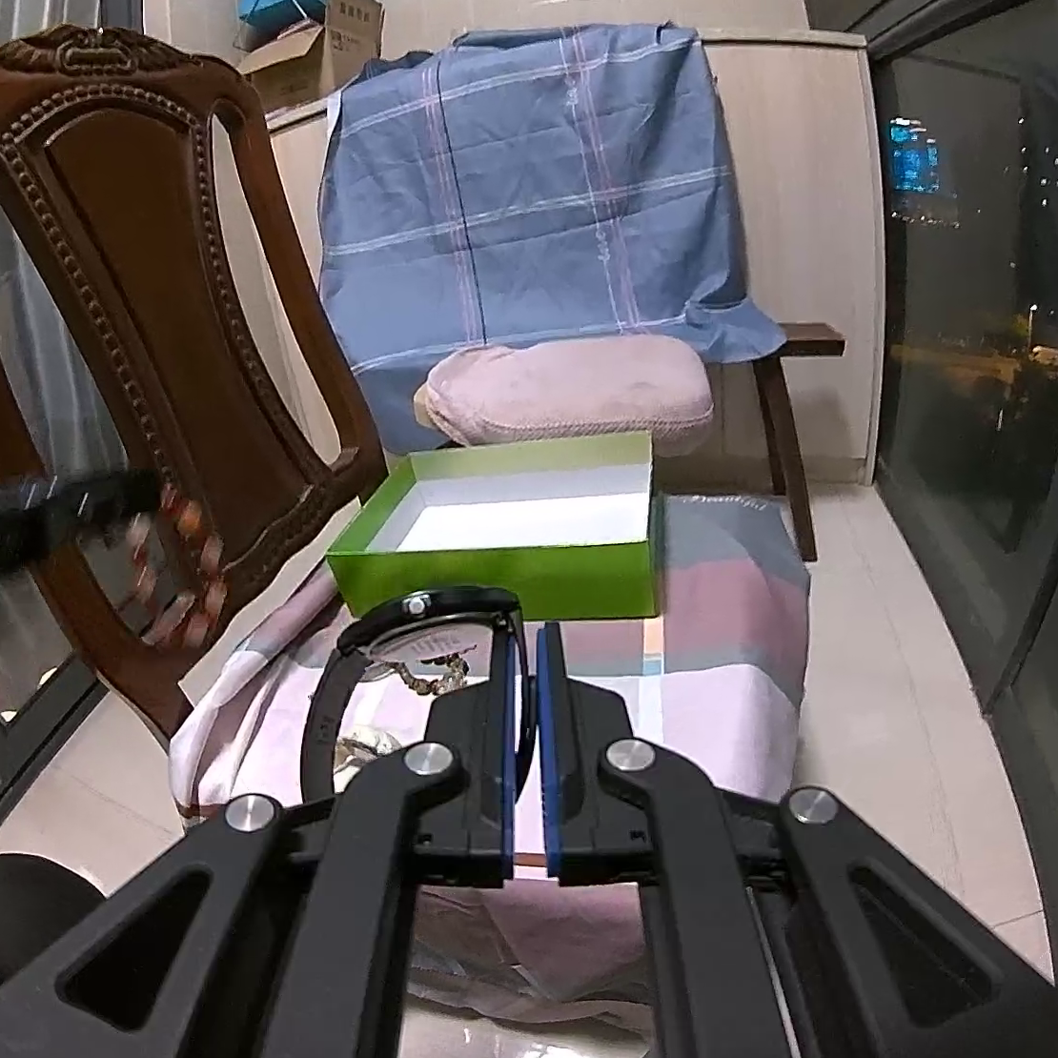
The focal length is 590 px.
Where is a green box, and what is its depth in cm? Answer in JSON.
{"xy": [550, 521], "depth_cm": 60.5}
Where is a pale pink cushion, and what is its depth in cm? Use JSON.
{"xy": [566, 388], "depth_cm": 74.3}
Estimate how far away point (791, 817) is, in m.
0.062
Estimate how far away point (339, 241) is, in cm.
122.5
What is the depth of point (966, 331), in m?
0.821
